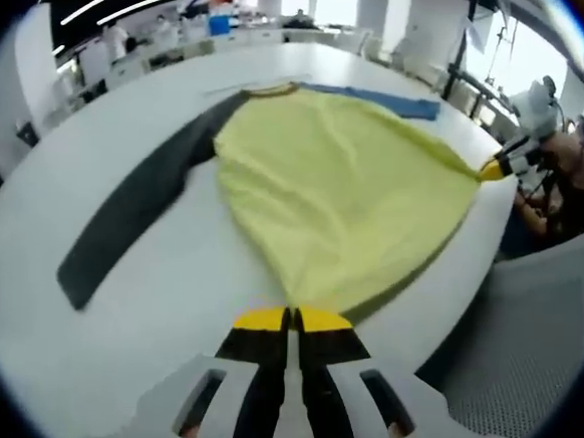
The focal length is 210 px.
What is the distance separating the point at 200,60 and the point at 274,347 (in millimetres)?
981

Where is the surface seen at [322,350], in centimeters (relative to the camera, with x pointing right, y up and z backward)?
(1.2, -5.0, -7.0)

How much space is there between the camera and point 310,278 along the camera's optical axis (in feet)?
0.518

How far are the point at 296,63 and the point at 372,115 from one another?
1.338ft

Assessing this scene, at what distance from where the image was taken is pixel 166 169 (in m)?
0.234

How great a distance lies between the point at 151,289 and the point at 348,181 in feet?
0.757

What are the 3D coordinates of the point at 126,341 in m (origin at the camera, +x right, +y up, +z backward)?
(-0.143, -0.107, -0.120)

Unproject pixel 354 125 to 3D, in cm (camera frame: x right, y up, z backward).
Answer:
(10.1, 15.1, -31.1)

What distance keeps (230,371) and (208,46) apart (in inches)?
105.59

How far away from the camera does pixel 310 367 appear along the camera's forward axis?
0.201 feet

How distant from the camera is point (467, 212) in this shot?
223 millimetres

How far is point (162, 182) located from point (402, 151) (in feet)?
1.101

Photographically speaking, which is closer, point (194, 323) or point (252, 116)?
point (194, 323)

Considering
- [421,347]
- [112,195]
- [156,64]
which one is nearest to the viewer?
[421,347]

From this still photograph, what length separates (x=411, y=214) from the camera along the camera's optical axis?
210 millimetres

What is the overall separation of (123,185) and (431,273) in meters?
0.381

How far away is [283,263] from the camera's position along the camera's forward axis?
16.6cm

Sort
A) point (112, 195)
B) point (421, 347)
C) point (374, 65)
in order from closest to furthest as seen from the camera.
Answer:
point (421, 347)
point (112, 195)
point (374, 65)

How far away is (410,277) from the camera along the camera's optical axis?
0.171 metres

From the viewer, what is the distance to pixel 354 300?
152mm

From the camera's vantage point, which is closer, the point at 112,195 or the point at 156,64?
the point at 112,195

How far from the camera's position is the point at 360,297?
0.153 metres

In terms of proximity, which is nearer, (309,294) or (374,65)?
(309,294)
